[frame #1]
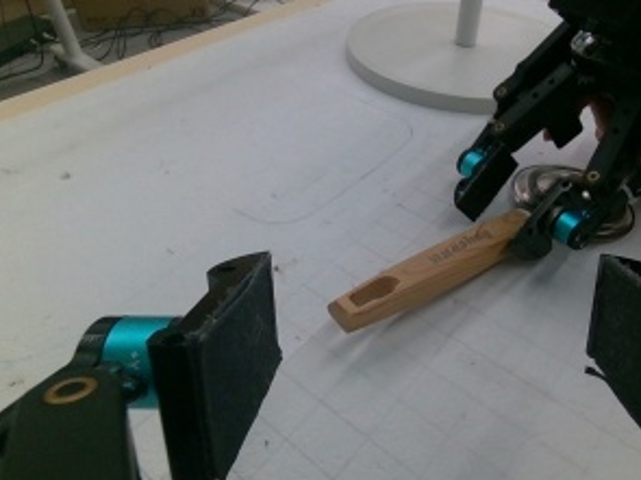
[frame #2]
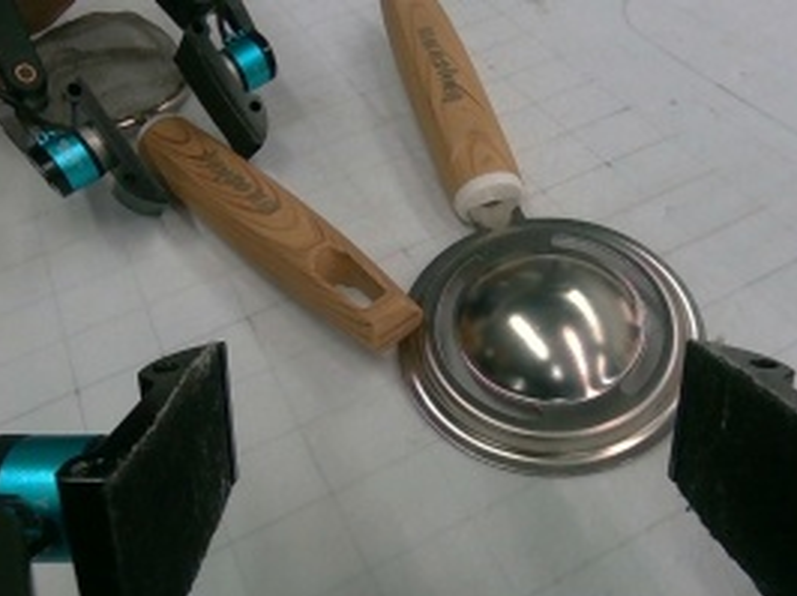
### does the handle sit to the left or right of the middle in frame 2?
left

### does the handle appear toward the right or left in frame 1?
right

